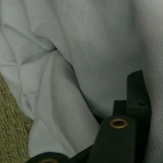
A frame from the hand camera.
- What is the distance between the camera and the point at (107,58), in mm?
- 147 millimetres
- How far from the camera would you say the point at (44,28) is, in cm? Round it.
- 19 centimetres
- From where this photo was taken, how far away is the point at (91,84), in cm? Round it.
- 17 centimetres
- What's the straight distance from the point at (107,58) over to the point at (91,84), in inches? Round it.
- 1 inch
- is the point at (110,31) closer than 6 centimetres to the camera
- nope
